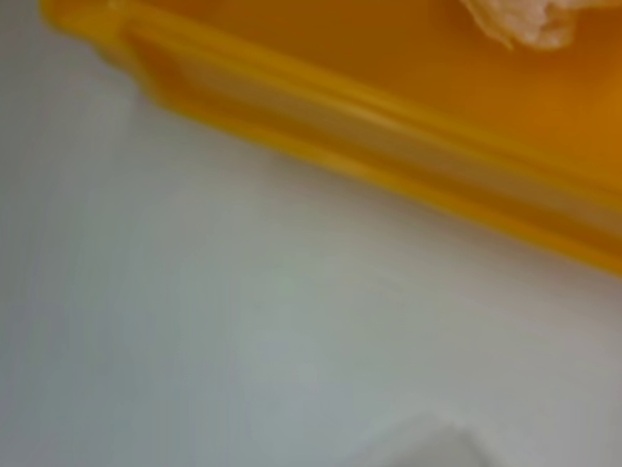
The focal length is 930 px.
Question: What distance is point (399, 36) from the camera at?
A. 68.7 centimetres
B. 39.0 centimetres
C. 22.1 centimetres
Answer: C

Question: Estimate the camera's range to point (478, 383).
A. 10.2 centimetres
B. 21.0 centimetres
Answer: B

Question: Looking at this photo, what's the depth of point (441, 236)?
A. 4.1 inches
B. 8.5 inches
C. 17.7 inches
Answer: B

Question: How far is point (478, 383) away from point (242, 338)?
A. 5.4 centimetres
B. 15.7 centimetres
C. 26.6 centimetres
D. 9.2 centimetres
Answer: A

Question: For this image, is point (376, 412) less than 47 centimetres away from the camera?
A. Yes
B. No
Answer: A

